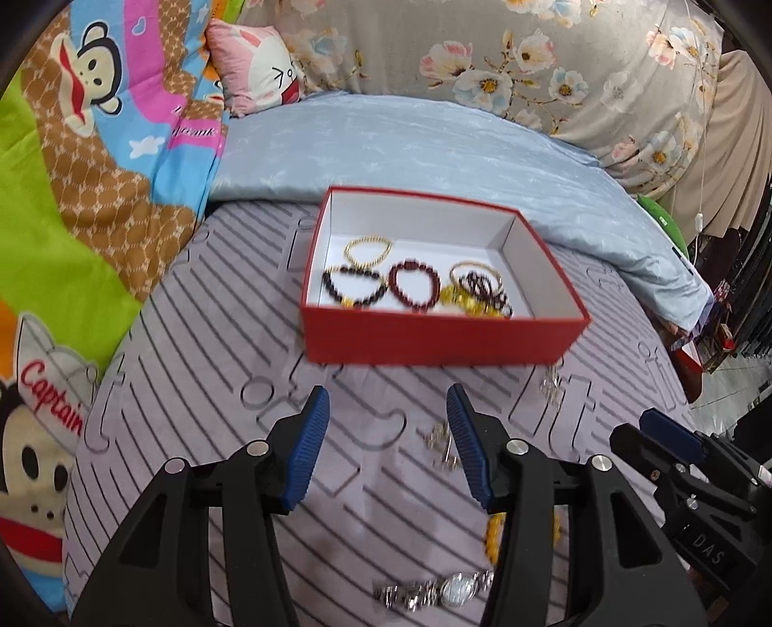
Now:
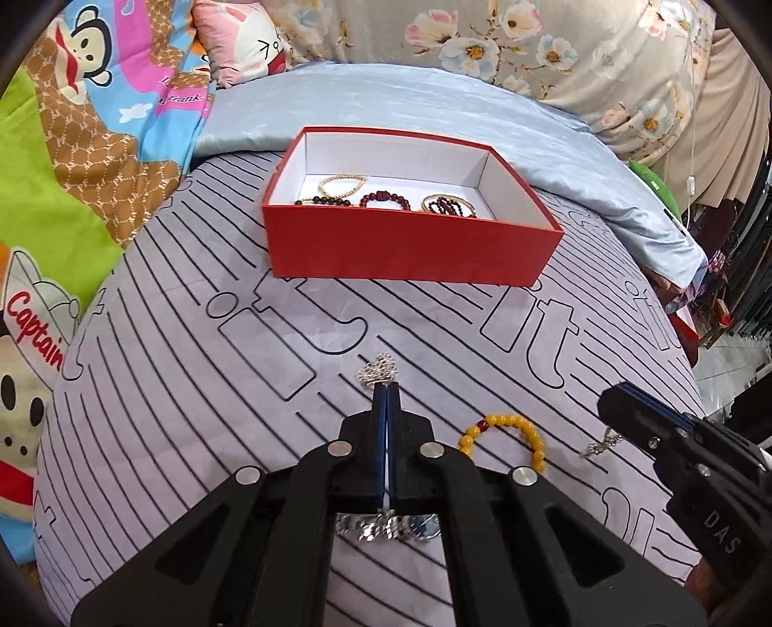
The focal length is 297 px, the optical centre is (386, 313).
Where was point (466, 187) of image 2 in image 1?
[491, 251]
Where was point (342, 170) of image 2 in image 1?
[368, 231]
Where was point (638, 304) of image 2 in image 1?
[649, 366]
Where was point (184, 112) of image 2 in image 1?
[198, 148]
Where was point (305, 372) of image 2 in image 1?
[348, 467]
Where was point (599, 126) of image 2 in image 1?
[609, 160]
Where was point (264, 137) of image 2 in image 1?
[284, 187]
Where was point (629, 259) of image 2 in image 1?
[642, 315]
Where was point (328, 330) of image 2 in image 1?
[368, 425]
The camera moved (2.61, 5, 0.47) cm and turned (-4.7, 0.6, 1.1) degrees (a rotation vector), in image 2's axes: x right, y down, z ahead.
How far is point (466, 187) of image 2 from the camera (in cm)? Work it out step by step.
Same point in image 1: (491, 251)
Lens distortion: too large to triangulate
Depth by eye ≈ 35.2 cm
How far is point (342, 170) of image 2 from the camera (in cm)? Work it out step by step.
Same point in image 1: (368, 231)
Lens distortion: too large to triangulate
Depth by eye ≈ 32.6 cm
